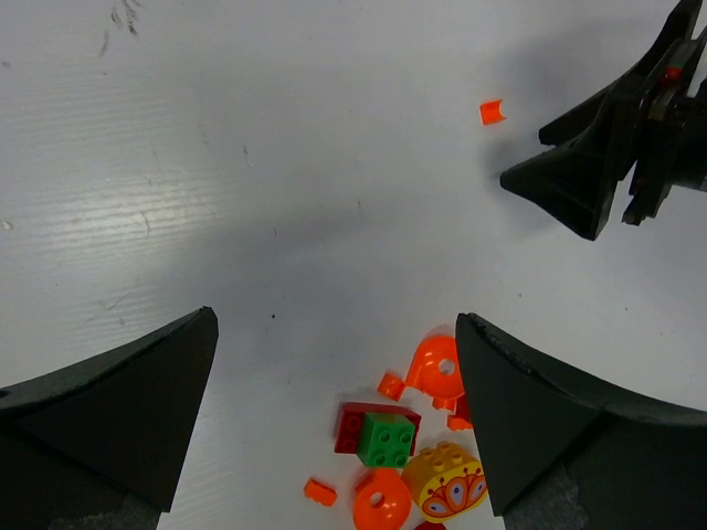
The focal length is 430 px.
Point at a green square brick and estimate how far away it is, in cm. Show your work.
Pixel: (387, 435)
Edges: (382, 466), (390, 414)
Size in pixels = sqrt((390 - 382)**2 + (466 - 414)**2) = 53 px
Physical size ~ 3.5 cm
Distance = focal length * physical size / size in pixels = 430 * 3.5 / 53 = 28.4 cm
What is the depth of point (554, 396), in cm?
7.9
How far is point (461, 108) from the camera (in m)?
0.336
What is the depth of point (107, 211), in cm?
26.1
